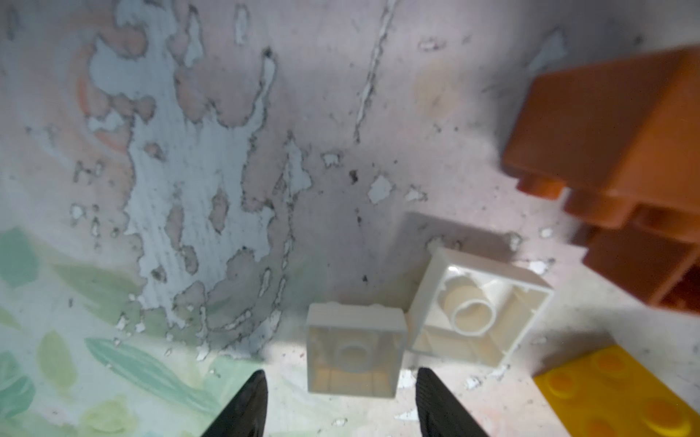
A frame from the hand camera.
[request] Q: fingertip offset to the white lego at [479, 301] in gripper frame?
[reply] 4.2 cm right, 3.9 cm up and 0.5 cm back
